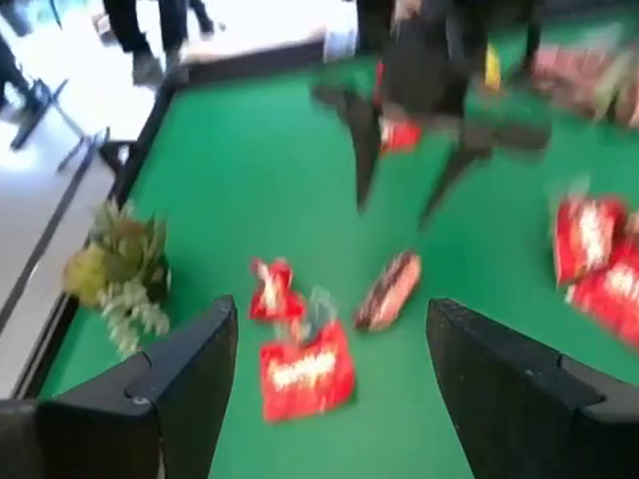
Side to side, the width of the small brown-wrapped candy bar @ (396, 285) is about 33 millimetres.
Along its longest axis, the small brown-wrapped candy bar @ (396, 285) measures 85 millimetres.
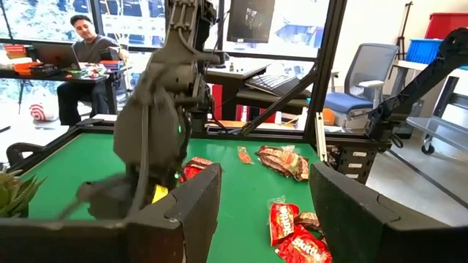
Side to side, the width of the red shiny candy packet @ (283, 211) is about 40 millimetres.
Along its longest axis, the red shiny candy packet @ (283, 211) measures 66 millimetres.
